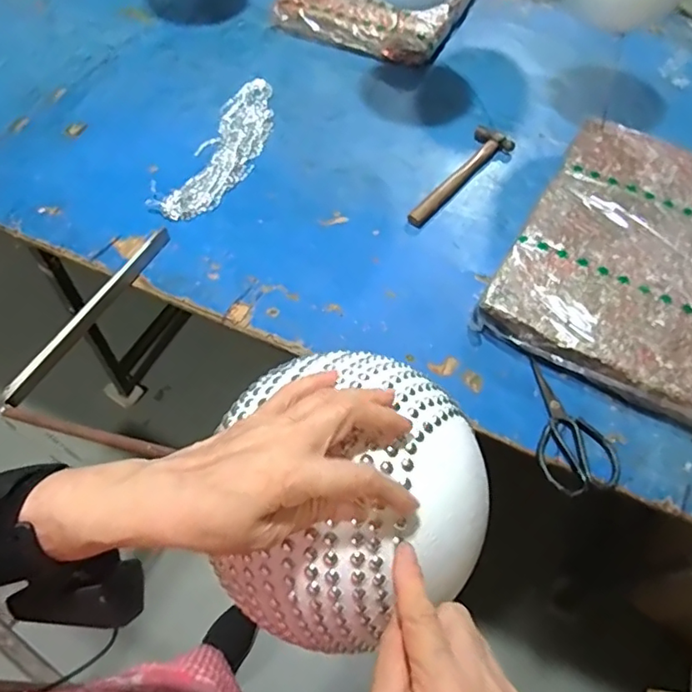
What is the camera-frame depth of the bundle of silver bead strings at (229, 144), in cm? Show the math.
Edges: (272, 86), (166, 219)
Physical size across the line of sight ≈ 29.1 cm
Size in the image = √((272 - 166)² + (219 - 86)²) = 170 px
Focal length ≈ 550 px
Depth = focal length · physical size / size in the image = 550 · 29.1 / 170 = 94.1 cm
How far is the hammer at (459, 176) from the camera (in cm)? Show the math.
Edges: (407, 219), (506, 135)
Physical size across the line of sight ≈ 21.7 cm
Size in the image = √((506 - 407)² + (219 - 135)²) = 130 px
Depth = focal length · physical size / size in the image = 550 · 21.7 / 130 = 91.8 cm
